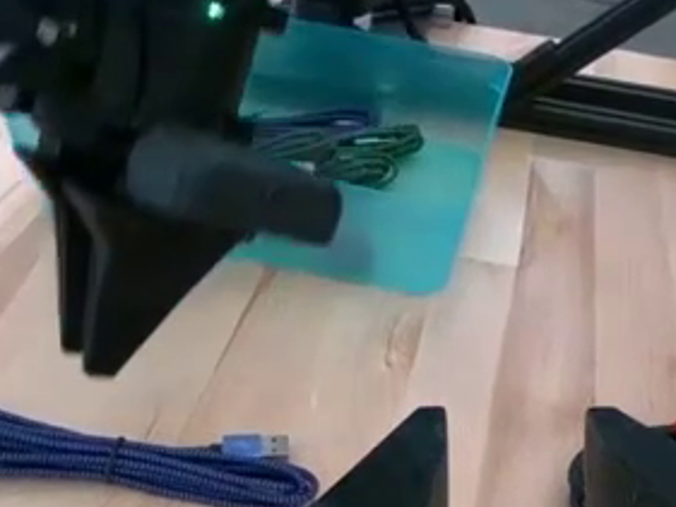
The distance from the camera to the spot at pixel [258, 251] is 0.439 m.
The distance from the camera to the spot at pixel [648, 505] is 0.075 m.
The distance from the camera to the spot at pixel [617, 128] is 0.559 m.
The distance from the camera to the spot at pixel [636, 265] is 0.452 m.
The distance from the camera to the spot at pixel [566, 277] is 0.443 m.
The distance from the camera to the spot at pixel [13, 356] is 0.388 m.
